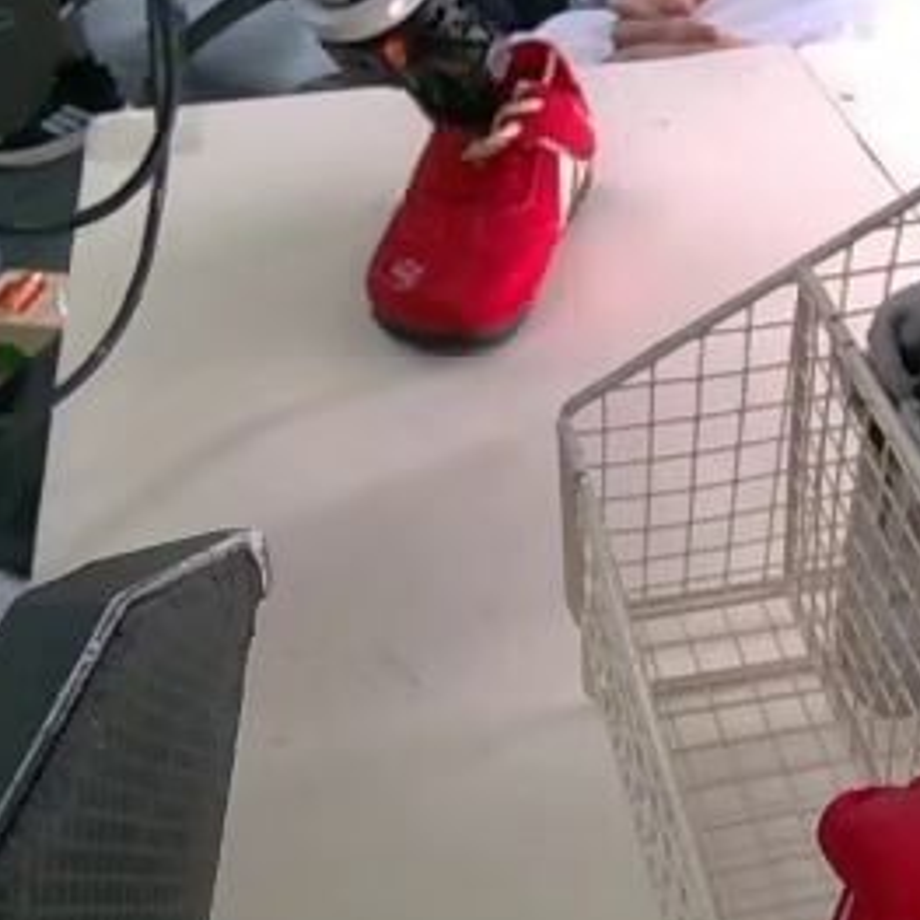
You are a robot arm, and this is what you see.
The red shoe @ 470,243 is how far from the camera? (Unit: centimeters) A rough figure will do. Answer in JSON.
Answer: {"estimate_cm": 55}
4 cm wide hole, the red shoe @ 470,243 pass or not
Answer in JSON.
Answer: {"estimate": false}
